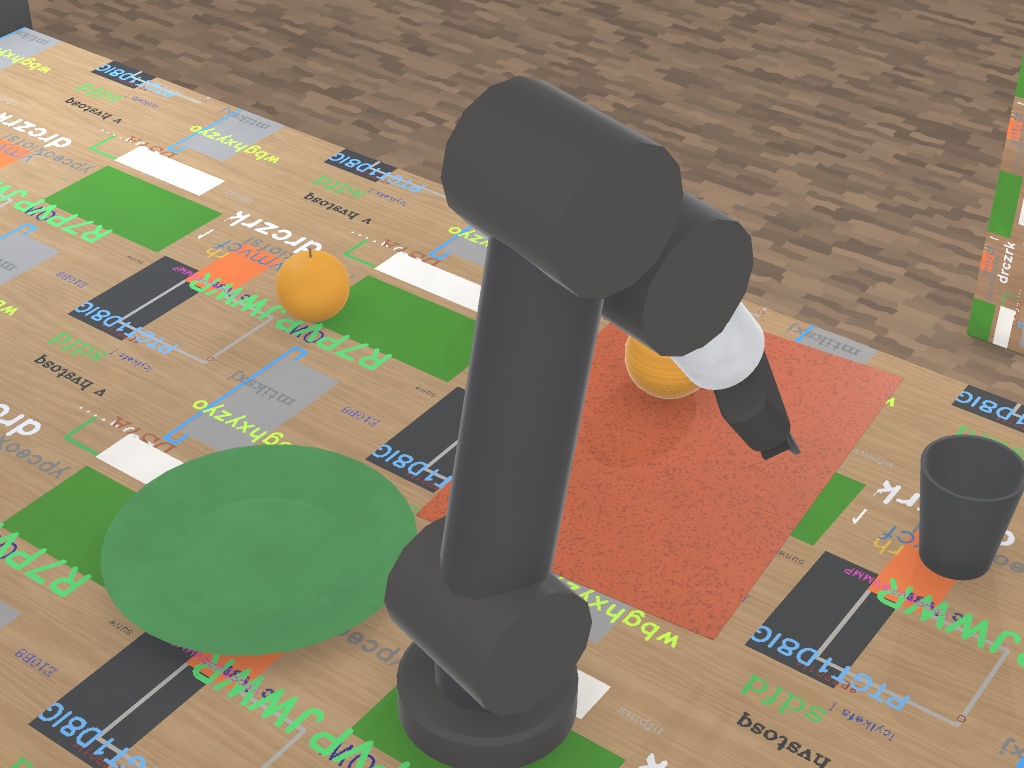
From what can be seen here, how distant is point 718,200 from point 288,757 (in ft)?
7.017

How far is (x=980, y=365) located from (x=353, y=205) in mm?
1335

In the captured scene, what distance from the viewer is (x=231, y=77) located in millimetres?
3564

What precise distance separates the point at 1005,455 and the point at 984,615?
0.127 m

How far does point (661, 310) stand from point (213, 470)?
50.5cm

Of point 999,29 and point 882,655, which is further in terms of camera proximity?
point 999,29

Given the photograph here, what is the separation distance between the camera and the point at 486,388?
1.051 meters

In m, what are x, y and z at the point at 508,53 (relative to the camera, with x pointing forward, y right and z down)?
(3.667, -0.008, -0.718)

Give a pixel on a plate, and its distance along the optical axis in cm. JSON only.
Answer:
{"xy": [256, 549], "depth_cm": 135.7}

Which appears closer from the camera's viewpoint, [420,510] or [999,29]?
[420,510]

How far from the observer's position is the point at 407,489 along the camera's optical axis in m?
1.425

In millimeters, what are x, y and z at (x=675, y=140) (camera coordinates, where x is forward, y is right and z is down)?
(3354, 325, -484)

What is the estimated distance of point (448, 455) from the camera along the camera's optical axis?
146.2cm

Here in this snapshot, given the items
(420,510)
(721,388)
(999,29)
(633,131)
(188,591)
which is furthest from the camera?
(999,29)

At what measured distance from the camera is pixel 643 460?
4.780ft

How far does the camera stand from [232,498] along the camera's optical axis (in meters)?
1.405

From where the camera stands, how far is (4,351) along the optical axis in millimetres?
1582

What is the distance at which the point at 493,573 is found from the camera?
3.641 feet
